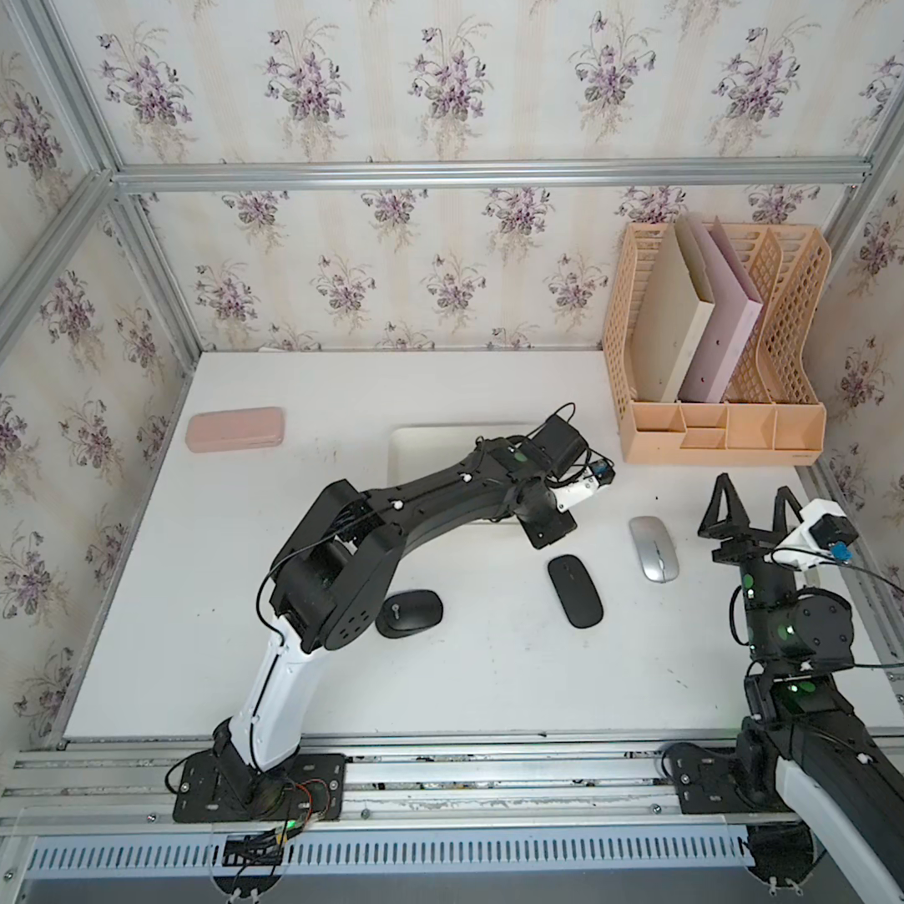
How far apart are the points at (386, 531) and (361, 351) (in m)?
0.78
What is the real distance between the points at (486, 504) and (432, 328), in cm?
65.6
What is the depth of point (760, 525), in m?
0.98
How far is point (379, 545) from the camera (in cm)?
51.7
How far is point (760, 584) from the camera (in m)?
0.69
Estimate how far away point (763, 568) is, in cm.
68.6
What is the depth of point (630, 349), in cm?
123.3
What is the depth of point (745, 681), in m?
0.65
